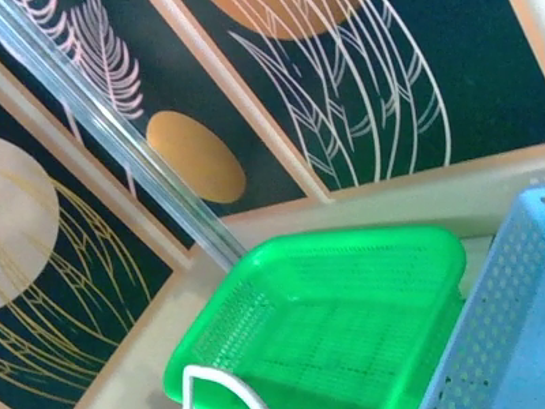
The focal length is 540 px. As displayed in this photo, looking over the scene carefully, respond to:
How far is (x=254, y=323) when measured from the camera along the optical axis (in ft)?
2.520

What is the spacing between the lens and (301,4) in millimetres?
546

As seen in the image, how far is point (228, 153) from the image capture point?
0.782m

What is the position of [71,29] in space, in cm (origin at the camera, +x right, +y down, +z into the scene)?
(-27.2, -23.6, 74.6)

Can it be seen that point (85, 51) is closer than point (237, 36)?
No

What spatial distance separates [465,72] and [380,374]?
322 millimetres

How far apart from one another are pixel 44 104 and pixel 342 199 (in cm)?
45.5

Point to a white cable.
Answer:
(224, 378)

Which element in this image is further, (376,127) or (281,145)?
(281,145)

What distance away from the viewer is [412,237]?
1.889 feet

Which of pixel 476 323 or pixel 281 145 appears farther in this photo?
pixel 281 145

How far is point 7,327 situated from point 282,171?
43.1 cm

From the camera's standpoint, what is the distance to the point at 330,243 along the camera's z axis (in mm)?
678

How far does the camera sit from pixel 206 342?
72.4 cm

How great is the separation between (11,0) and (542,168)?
2.311 ft

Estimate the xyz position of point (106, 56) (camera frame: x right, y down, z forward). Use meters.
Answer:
(-0.226, -0.200, 0.750)

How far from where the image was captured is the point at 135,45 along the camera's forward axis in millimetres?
707

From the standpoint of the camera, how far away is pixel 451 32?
492mm
